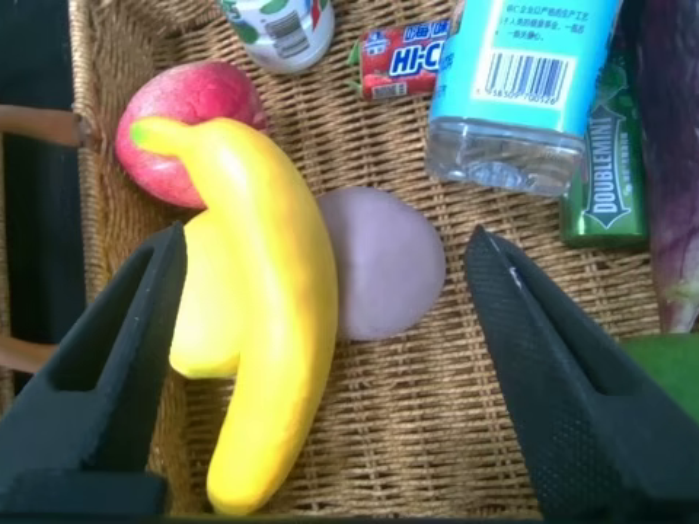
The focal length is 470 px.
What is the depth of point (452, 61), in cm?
18.3
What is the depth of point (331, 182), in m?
0.251
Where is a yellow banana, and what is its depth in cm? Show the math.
Location: (262, 320)
Edge pixels: (216, 119), (291, 470)
Apparent span = sqrt((291 - 216)^2 + (470 - 119)^2) = 359 px
Physical span ≈ 14.3 cm
Depth = focal length * physical span / apparent span = 470 * 14.3 / 359 = 18.7 cm
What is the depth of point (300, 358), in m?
0.179
